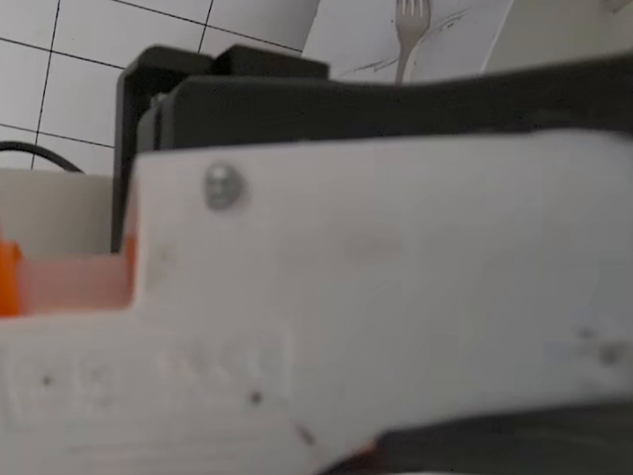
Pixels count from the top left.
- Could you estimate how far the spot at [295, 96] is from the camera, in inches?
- 3.5 inches
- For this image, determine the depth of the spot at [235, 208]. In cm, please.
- 6.8 centimetres
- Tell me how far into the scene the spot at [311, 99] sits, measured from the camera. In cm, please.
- 8.9 centimetres
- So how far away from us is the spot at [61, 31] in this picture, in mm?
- 635 millimetres
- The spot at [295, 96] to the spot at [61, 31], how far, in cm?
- 64.0 centimetres
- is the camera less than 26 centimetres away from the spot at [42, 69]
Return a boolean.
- false
